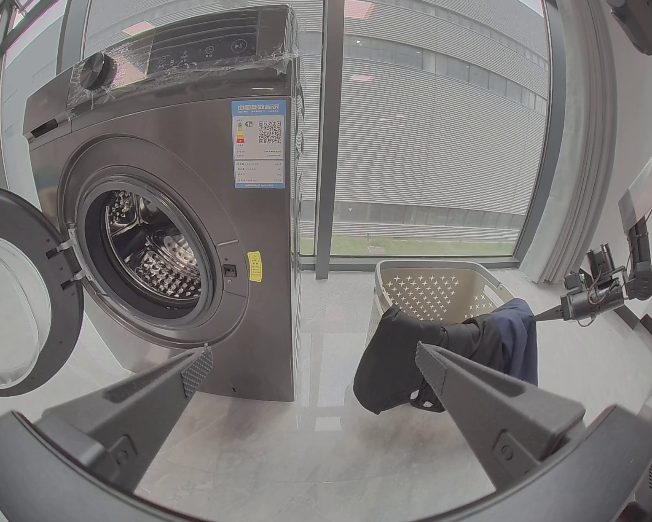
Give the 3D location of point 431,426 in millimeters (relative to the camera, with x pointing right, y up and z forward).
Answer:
(310, -484, 522)

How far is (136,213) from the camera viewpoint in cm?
55.9

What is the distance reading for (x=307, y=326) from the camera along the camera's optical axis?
0.855 m

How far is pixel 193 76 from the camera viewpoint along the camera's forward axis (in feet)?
0.577

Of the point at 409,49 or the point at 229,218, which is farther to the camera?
the point at 409,49

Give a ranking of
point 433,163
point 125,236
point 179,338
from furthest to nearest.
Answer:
point 433,163
point 125,236
point 179,338

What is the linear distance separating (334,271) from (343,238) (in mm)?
189

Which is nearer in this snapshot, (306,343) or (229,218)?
(229,218)

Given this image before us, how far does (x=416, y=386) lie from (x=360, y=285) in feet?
2.185

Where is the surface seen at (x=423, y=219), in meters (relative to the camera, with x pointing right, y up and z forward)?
(0.559, 0.225, 1.181)

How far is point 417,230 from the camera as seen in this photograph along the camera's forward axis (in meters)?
1.213

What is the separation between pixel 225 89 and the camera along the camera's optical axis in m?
0.194

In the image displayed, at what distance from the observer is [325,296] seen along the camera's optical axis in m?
1.023

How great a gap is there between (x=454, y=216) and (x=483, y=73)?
0.833 metres

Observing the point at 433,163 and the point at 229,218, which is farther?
the point at 433,163

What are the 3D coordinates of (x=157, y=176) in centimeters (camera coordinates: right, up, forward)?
(-24.4, 11.9, 24.9)

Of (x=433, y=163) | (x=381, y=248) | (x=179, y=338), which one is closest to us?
(x=179, y=338)

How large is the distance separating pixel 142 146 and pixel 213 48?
16.8 cm

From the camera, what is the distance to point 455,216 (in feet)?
3.903

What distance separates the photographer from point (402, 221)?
1.173 meters

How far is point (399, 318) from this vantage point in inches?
16.70

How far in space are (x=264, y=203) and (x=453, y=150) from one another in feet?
3.808

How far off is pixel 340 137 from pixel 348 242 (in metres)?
0.552
